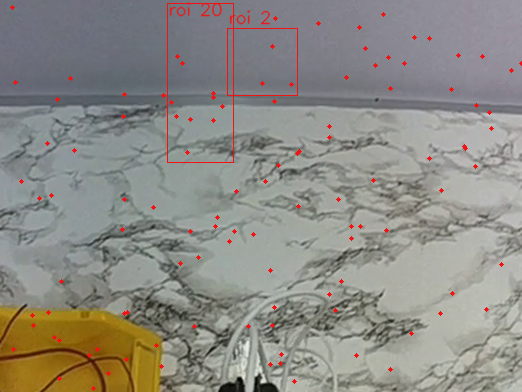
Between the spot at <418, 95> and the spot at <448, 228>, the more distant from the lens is the spot at <418, 95>.
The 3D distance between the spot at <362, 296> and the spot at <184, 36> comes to 36.4 cm.
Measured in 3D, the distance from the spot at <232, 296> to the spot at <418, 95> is 42.5 cm.
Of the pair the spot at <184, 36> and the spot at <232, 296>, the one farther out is the spot at <184, 36>.
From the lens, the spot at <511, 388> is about 42.6 cm away.
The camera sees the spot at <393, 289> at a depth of 48.7 cm.
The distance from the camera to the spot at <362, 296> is 47.8 cm.
